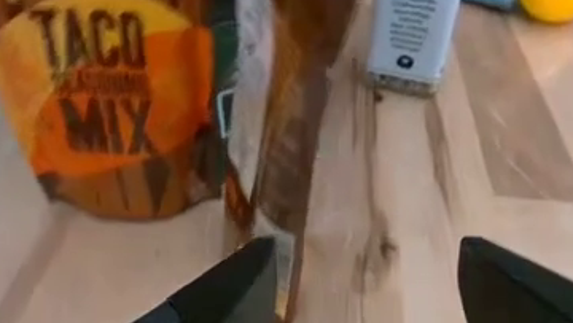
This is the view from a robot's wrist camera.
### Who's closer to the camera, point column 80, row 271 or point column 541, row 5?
point column 80, row 271

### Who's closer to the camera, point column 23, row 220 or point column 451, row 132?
point column 23, row 220

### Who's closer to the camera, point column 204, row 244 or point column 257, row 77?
point column 257, row 77

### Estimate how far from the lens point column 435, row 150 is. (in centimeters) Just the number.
25.6

